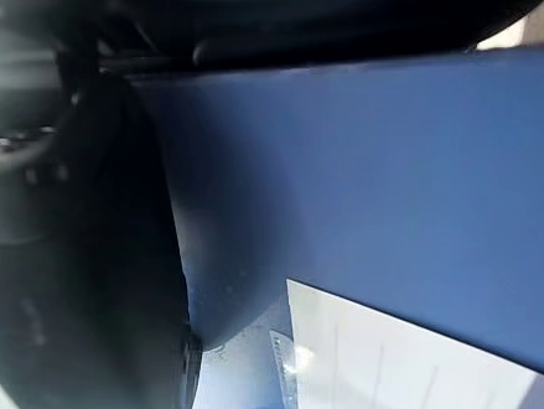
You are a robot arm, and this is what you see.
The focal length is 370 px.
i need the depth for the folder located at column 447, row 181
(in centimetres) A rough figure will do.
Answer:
5 centimetres, roughly.
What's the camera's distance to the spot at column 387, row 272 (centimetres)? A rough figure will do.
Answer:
Approximately 6 centimetres.
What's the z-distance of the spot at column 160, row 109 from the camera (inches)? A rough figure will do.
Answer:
Maybe 3 inches.
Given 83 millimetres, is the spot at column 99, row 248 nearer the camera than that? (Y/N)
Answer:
Y
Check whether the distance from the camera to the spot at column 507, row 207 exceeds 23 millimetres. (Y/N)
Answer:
Y
